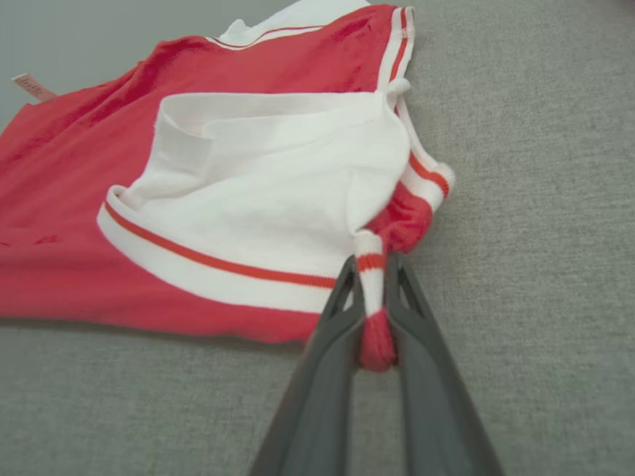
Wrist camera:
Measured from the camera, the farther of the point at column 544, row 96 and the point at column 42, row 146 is the point at column 42, row 146.
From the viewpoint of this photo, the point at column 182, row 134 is 0.164 m away.
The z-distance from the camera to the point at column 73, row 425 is 0.150 m.
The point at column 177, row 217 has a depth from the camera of 0.158 m.
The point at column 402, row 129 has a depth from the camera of 0.138 m.
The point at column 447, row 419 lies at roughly 0.056 m from the camera.
